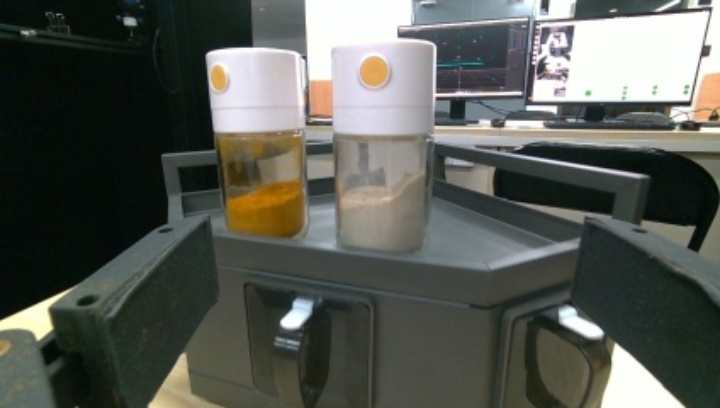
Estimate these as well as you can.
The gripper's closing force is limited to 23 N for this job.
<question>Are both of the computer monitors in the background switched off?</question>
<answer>No, both monitors are displaying content on their screens.</answer>
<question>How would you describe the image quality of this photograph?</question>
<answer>Slightly soft, with indoor lighting.</answer>
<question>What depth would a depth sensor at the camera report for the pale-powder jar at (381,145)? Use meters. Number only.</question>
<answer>0.19</answer>
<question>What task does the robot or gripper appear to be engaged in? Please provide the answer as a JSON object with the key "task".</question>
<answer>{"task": "handling seasoning jars on a grey rack"}</answer>
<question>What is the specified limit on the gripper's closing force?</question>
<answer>The gripper's closing force is limited to 23 N.</answer>
